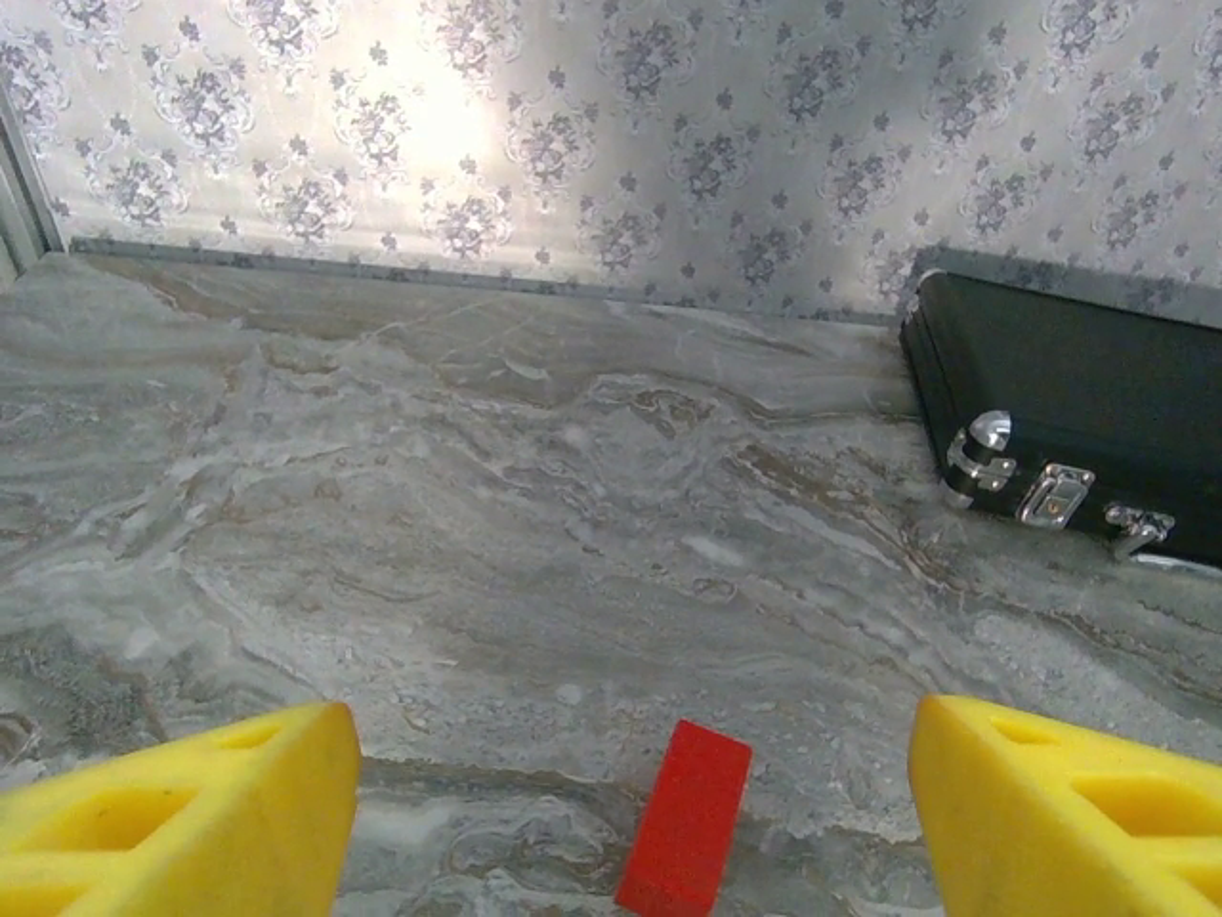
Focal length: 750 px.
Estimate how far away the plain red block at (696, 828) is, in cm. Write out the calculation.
Physical size ≈ 3.1 cm
Opposite edges: (643, 812), (732, 839)
Apparent size = √((732 − 643)² + (839 − 812)²) = 93 px
Distance = focal length × physical size ÷ apparent size = 750 × 3.1 ÷ 93 = 25.0 cm
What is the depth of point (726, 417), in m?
0.480
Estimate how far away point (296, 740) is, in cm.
7.9
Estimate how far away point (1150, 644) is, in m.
0.383
